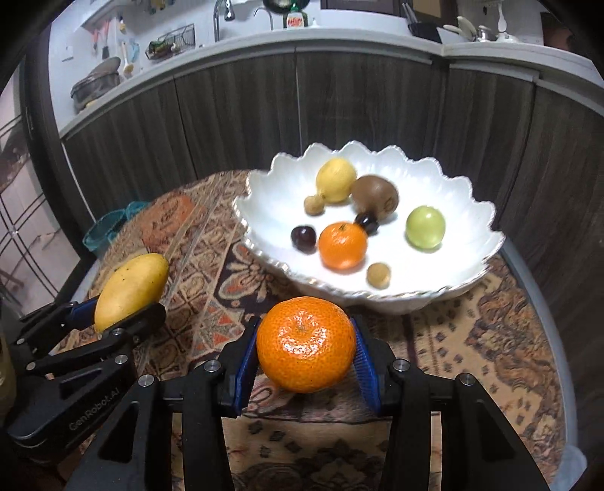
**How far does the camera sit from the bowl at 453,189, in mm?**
approximately 251 millimeters

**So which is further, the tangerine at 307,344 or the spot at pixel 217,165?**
the spot at pixel 217,165

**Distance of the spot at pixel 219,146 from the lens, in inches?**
approximately 26.7 inches

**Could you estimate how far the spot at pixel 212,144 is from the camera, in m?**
approximately 0.672 meters

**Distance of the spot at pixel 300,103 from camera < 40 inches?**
yes

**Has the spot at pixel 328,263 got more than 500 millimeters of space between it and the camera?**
no

